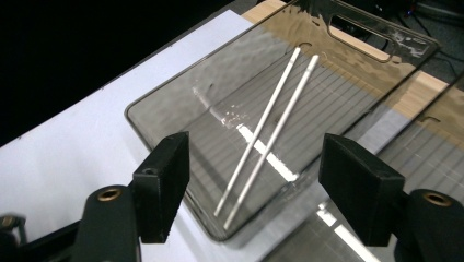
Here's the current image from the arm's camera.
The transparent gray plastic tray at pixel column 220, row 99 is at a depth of thirty-one centimetres.
